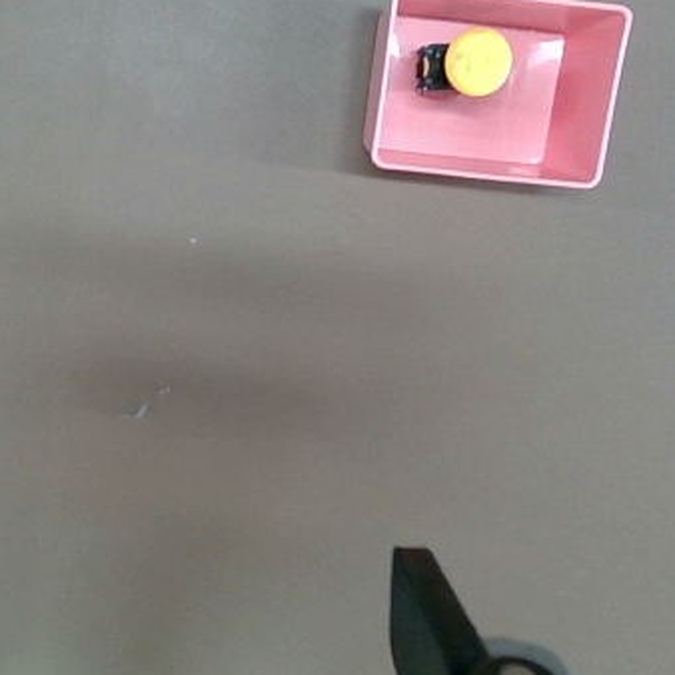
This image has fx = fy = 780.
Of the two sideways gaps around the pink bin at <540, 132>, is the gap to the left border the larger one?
yes
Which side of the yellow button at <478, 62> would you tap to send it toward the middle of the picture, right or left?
right
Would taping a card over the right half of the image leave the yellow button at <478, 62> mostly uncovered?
no
